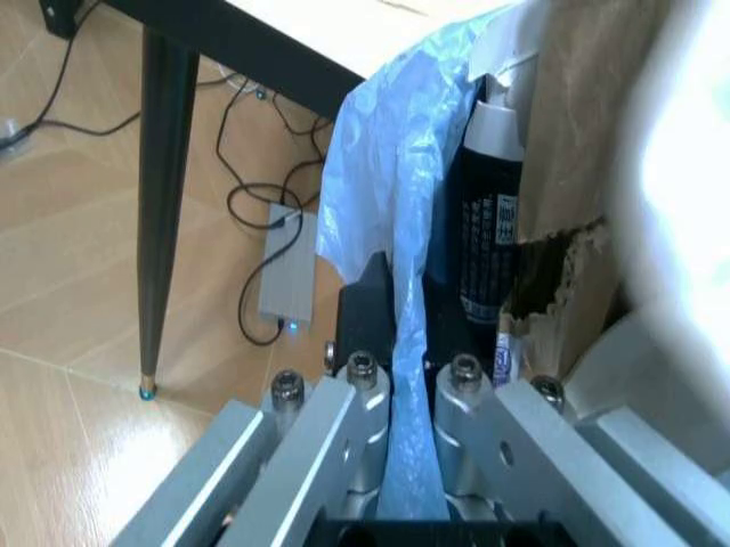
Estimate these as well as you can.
Prompt: Is point (188,374) at less than 40 cm from the camera?
Response: No.

Prompt: Is point (129,205) at less than 50 cm from the camera?
Response: No.

Prompt: Is point (147,473) at less than 40 cm from the camera?
Response: No.

Prompt: Is point (291,213) at less than 50 cm from the camera?
Response: No.

Prompt: Is point (167,205) at less than 100 cm from the camera?
Response: Yes.

Prompt: Is point (237,319) at less than 200 cm from the camera?
Response: Yes.

Prompt: Depth estimate for point (168,180), please.
Response: 41.0 cm.

Prompt: Between point (129,205) and point (167,205), how far is it?
Response: 58.6 cm.

